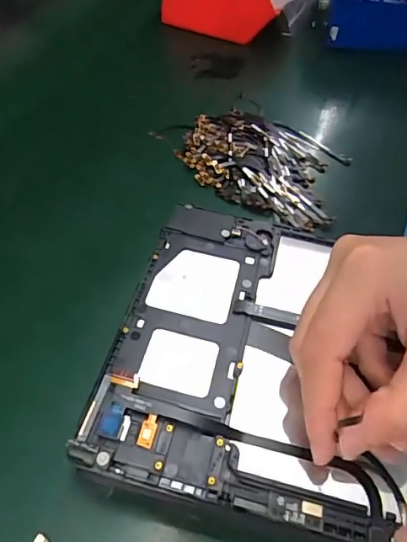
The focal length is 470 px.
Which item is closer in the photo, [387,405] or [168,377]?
[387,405]

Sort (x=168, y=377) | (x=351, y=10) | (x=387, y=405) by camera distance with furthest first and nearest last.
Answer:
(x=351, y=10) → (x=168, y=377) → (x=387, y=405)

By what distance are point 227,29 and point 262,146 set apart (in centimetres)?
17.9

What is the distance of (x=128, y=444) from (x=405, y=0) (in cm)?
44.7

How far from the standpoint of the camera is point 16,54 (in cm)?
107.3

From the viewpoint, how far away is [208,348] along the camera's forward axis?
0.23 m

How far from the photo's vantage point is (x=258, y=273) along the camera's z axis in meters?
0.26

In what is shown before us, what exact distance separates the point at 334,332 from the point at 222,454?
2.67 inches

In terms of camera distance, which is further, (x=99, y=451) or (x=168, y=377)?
(x=168, y=377)

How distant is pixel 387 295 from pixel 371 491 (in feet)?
0.26

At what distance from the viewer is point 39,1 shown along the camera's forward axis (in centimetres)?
126.4

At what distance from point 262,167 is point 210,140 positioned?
1.87 inches

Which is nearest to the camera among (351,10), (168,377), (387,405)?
(387,405)

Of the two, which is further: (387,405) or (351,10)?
(351,10)

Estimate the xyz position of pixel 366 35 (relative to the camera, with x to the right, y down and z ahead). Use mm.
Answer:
(166, -241, 451)

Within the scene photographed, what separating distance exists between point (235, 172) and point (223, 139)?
3.8 cm

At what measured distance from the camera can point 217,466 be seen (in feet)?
0.65

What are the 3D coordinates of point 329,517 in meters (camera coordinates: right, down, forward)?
(0.048, 0.091, 0.189)

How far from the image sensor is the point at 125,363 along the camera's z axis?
0.729 ft

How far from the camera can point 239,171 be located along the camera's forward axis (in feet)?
1.11

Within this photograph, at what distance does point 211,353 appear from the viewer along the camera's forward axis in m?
0.23

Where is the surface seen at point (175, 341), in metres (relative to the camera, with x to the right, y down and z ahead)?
(-0.013, 0.032, 0.233)

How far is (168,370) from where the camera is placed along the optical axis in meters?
0.22
